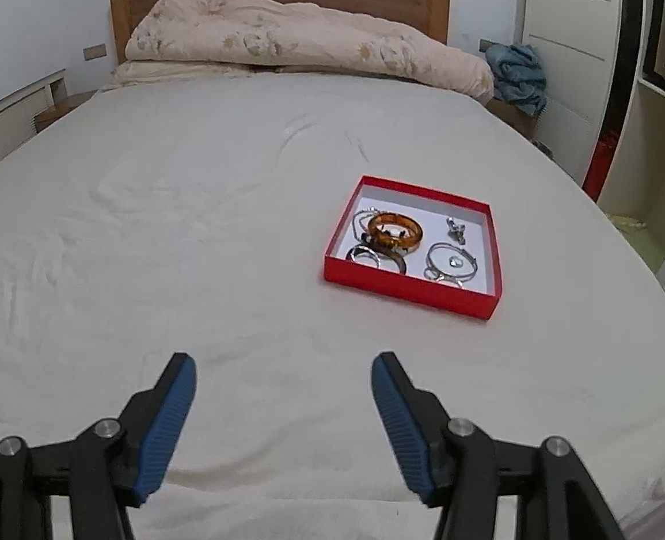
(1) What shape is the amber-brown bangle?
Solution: It is round, like a ring.
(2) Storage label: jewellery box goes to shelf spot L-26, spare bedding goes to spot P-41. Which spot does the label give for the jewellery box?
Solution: The label gives spot L-26 for the jewellery box.
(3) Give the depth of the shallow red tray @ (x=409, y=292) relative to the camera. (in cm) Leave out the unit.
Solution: 37.4
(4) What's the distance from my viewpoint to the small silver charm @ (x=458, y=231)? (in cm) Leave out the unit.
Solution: 47.9
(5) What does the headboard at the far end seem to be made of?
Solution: It seems to be made of wood.
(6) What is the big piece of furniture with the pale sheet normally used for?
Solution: sleeping and resting
